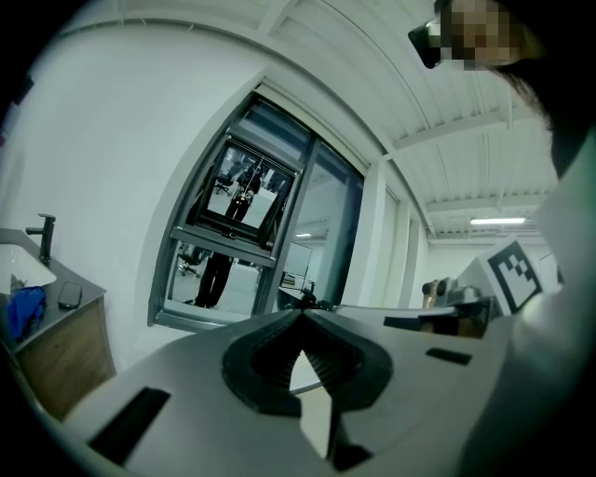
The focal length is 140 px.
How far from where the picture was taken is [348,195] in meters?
1.808

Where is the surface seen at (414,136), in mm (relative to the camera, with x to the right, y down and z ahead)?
(1345, -1206, 1152)

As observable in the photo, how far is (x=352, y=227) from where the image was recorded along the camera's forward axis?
1834 mm

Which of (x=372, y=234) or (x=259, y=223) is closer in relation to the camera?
(x=259, y=223)

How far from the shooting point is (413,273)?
2.266 m

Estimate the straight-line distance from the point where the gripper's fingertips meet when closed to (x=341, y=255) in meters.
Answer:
1.702

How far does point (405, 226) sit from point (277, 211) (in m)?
2.061

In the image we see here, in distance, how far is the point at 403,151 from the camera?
1.306 meters

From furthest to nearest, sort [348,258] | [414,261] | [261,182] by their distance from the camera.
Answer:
1. [414,261]
2. [348,258]
3. [261,182]

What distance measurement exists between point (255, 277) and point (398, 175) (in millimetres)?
2348

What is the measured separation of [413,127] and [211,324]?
2.820m

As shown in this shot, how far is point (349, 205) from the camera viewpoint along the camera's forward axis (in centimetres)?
181.5

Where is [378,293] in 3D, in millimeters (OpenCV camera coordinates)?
(1121, 778, 1793)

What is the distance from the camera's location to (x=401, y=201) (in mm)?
2101

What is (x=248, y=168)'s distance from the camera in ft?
3.177

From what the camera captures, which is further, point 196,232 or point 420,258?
point 420,258

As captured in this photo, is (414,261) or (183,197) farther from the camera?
(414,261)

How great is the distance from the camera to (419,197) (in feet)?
6.549

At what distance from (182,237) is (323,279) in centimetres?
140.8

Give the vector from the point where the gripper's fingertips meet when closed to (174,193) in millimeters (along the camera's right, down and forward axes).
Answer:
(-693, -302, 486)

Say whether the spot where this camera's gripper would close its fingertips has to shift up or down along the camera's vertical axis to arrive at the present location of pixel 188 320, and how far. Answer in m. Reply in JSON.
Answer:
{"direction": "down", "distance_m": 0.569}

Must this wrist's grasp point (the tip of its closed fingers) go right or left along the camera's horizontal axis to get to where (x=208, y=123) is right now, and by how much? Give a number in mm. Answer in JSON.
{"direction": "left", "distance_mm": 513}

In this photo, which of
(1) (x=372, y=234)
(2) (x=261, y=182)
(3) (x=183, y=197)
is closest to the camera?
(3) (x=183, y=197)

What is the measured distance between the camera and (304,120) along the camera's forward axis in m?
1.112

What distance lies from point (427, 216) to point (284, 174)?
3.032 metres

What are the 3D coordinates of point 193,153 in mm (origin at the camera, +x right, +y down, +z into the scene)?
(-596, -477, 598)

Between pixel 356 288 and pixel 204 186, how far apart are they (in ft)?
5.114
